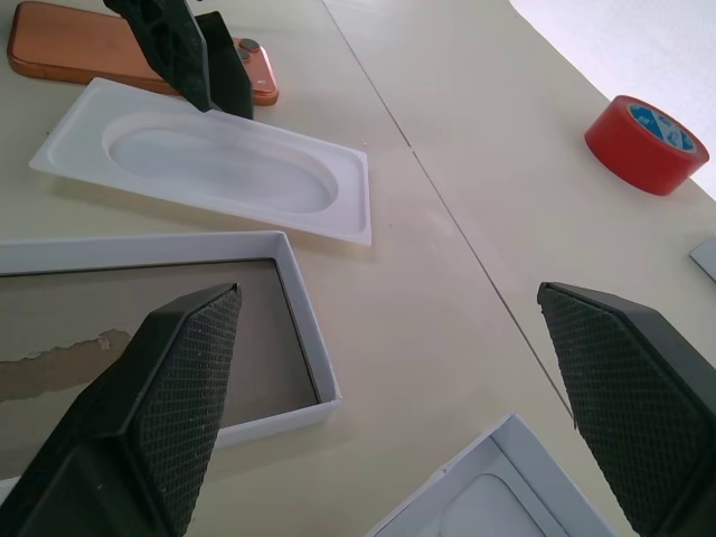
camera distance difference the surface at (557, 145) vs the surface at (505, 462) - 27 cm
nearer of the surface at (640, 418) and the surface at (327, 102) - the surface at (640, 418)
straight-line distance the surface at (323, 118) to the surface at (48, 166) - 20 cm
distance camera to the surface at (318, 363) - 20 cm
